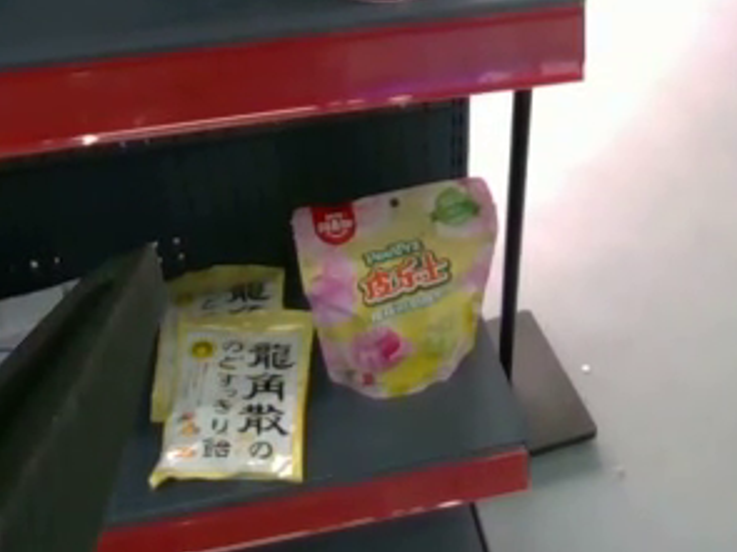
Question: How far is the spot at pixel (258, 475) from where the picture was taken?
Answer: 0.716 metres

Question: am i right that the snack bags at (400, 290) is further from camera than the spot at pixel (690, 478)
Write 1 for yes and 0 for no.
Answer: 0

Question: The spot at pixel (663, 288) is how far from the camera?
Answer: 1.656 metres

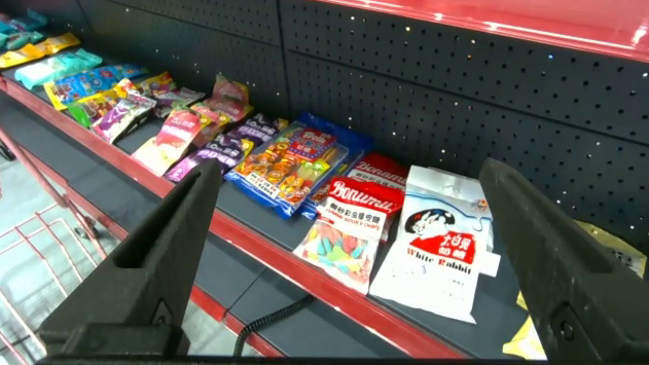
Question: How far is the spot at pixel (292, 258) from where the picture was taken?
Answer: 0.524 metres

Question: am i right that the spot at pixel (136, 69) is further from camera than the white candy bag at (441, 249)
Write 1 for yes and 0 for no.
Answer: 1

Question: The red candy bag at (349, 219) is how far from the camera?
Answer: 0.529 metres

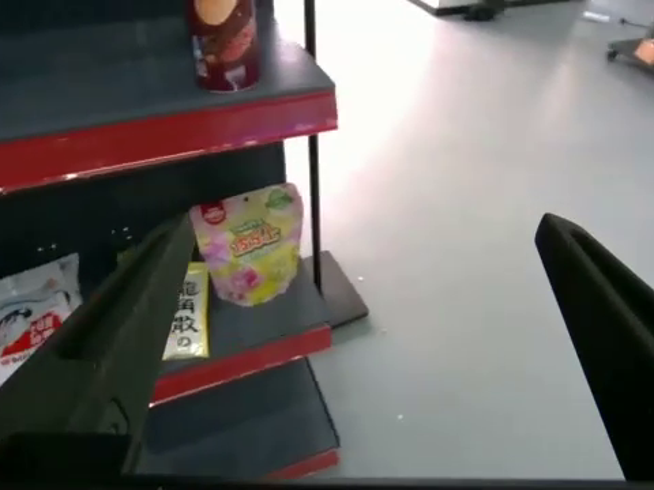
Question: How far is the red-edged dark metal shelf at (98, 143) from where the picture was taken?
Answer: 0.398 metres

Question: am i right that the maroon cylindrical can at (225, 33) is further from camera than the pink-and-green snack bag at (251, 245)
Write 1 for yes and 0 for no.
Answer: 0

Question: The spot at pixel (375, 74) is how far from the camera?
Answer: 2.628 metres

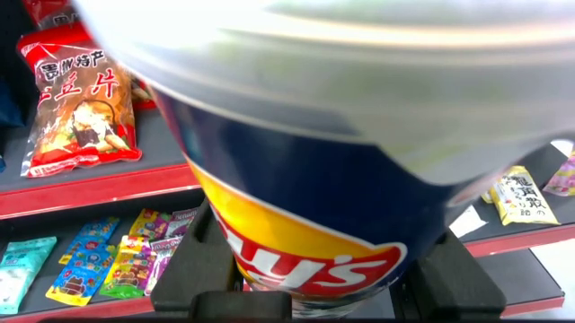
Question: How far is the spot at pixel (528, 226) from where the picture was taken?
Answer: 0.742 metres

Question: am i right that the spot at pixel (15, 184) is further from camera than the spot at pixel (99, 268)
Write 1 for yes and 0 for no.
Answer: 0

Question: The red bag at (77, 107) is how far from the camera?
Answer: 0.448 metres

